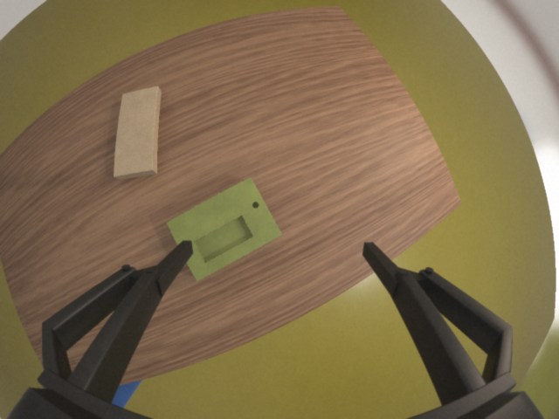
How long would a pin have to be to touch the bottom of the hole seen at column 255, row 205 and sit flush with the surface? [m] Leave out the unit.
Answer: 0.007
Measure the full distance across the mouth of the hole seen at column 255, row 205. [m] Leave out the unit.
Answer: 0.009
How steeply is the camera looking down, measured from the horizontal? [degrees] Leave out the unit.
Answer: 79
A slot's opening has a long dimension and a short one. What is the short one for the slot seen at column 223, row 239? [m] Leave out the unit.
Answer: 0.034
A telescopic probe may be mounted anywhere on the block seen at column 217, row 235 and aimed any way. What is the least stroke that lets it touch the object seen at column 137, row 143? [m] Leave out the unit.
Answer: 0.083
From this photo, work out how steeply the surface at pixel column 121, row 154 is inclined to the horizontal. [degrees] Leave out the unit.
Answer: 0
